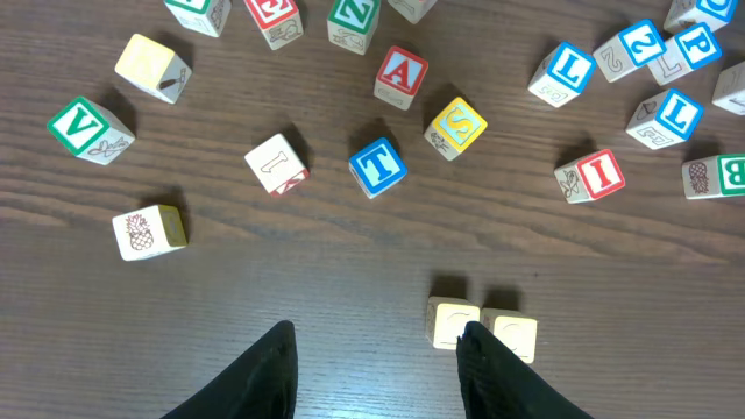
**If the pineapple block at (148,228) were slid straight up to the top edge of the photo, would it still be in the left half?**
Yes.

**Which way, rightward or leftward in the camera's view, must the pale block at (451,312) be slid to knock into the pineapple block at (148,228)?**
Leftward.

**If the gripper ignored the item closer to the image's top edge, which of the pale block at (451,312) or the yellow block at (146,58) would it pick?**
The pale block.

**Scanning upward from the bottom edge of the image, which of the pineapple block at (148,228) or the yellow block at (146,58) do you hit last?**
The yellow block.

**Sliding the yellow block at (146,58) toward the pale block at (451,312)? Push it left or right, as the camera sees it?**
Right.

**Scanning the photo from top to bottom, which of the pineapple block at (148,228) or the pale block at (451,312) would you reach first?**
The pineapple block.

